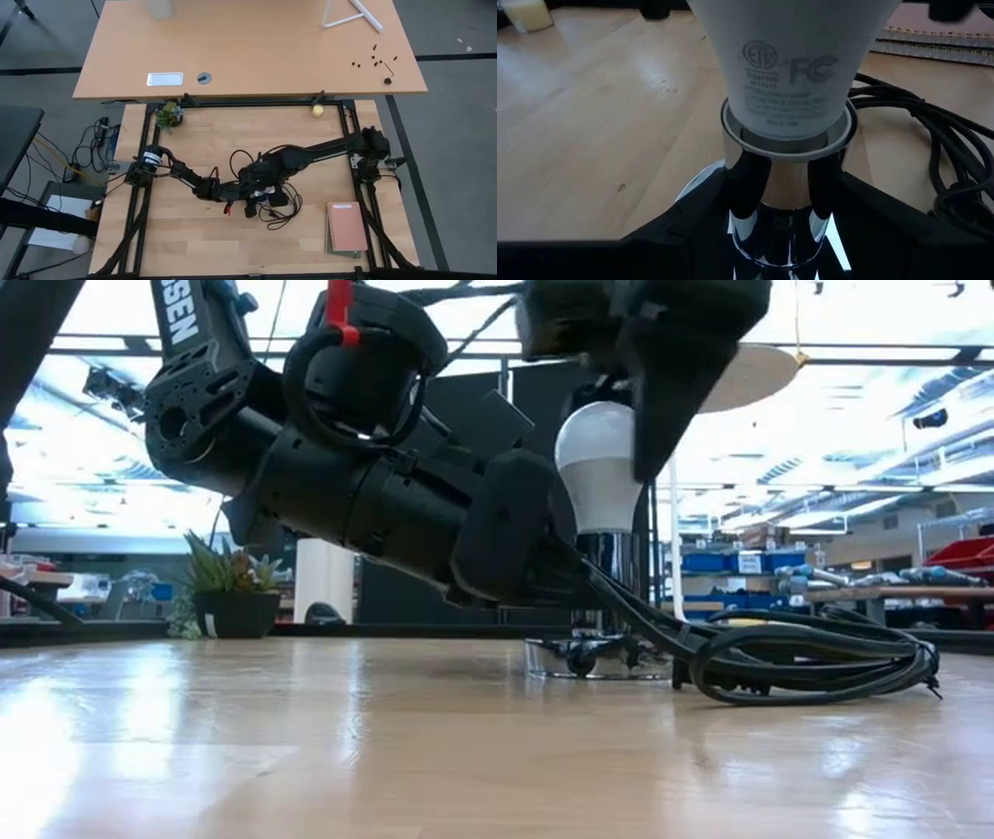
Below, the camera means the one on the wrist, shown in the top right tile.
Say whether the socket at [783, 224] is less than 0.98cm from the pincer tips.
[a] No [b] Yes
a

